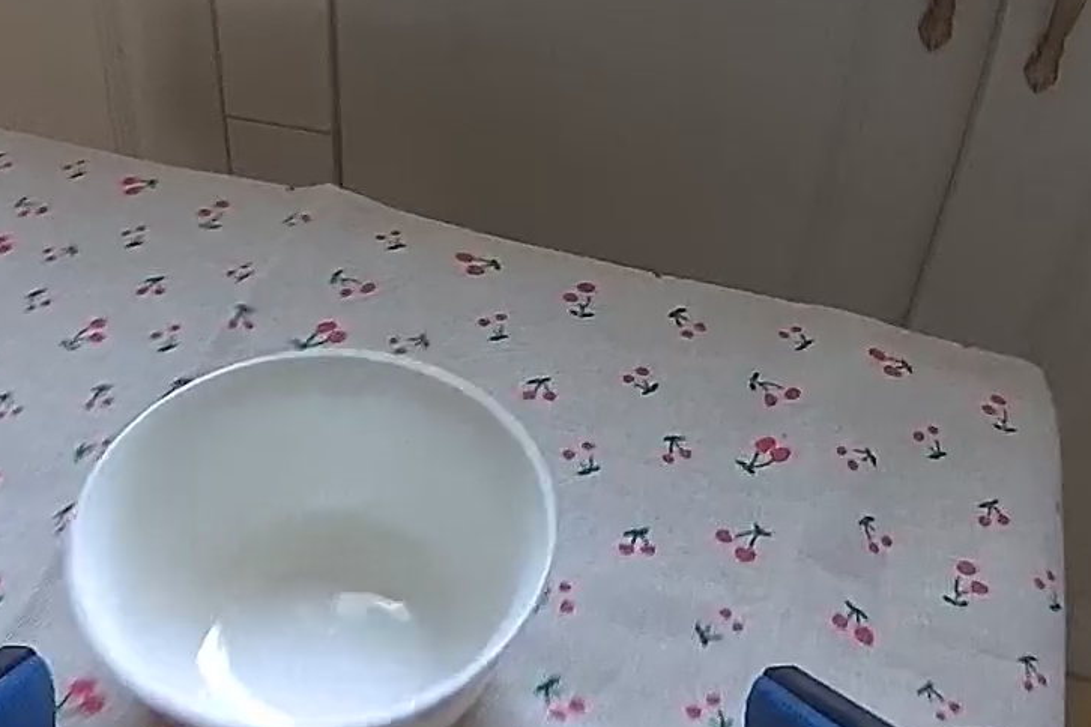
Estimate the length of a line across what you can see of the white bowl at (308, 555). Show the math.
Real span ≈ 10.6 cm
Opposite edges: (128, 426), (490, 663)
Span in pixels = √((490 − 128)² + (663 − 426)²) = 433 px
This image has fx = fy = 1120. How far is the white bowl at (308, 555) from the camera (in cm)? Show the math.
Depth = focal length × real span / span in pixels = 1120 × 10.6 / 433 = 27.4 cm
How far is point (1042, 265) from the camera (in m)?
0.561
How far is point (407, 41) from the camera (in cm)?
63.9
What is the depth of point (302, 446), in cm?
28.7
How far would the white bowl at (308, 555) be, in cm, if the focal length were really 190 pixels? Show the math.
Depth = focal length × real span / span in pixels = 190 × 10.6 / 433 = 4.7 cm
